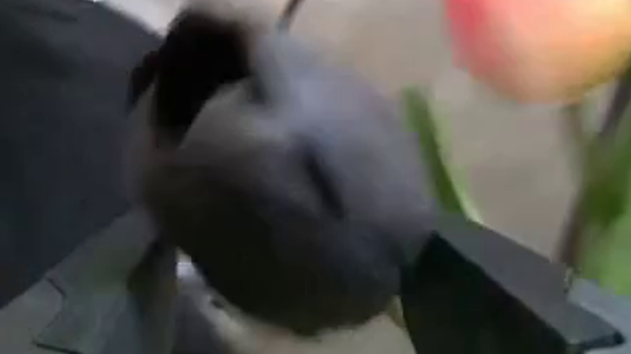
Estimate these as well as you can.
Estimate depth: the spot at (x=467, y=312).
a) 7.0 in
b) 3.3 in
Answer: b
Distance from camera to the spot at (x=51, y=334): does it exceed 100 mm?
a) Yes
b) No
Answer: b
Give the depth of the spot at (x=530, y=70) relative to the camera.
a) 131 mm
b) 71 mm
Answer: a
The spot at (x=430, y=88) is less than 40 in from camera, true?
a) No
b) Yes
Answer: a
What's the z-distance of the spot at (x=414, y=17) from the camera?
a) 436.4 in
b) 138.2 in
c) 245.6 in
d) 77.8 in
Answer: d
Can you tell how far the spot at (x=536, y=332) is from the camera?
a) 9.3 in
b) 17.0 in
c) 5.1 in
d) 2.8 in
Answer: d
